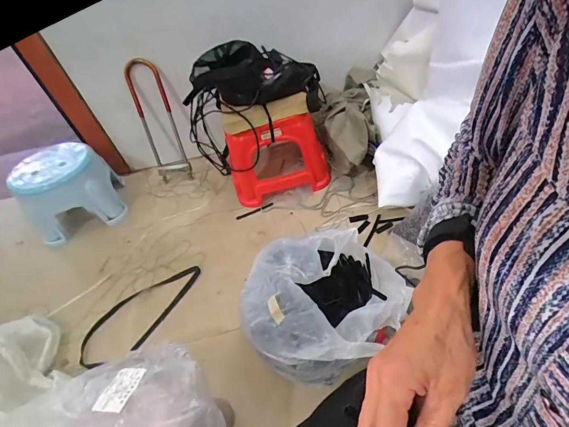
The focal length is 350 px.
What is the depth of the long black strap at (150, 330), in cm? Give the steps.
Edge pixels: (81, 366), (194, 266)
Actual span ~ 38.6 cm
Span in the image = sqrt((194 - 81)**2 + (366 - 266)**2) = 151 px
Distance from the camera = focal length * actual span / span in the image = 350 * 38.6 / 151 = 89.5 cm
